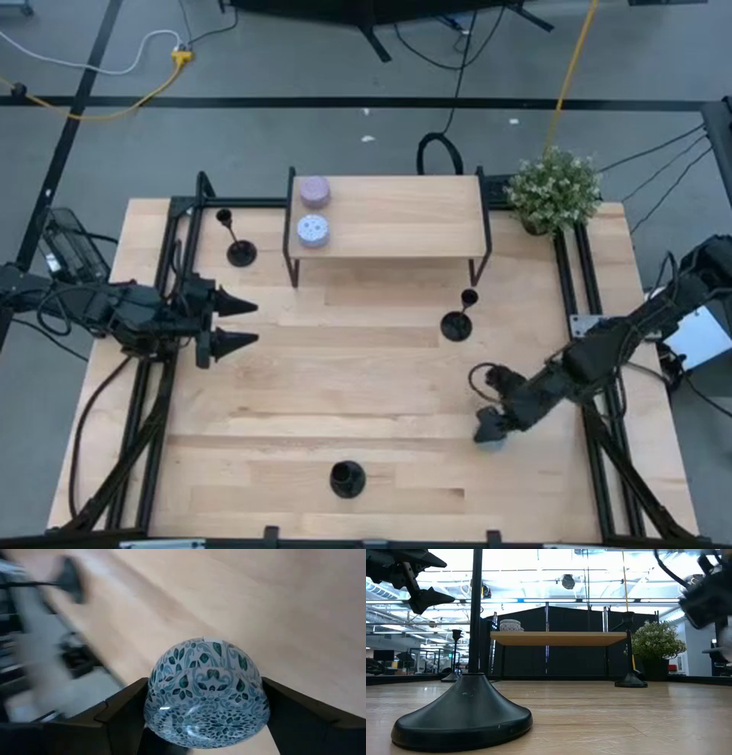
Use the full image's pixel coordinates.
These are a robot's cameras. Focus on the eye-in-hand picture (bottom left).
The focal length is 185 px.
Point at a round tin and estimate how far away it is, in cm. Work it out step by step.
Position in the image: (205, 694)
Opposite edges: (148, 688), (267, 699)
Span in pixels = √((267 - 148)² + (699 - 688)²) = 120 px
Physical span ≈ 5.5 cm
Distance = focal length × physical span / span in pixels = 185 × 5.5 / 120 = 8.5 cm
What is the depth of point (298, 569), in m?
0.106
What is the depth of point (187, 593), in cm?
16.6
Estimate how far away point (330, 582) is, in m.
0.099
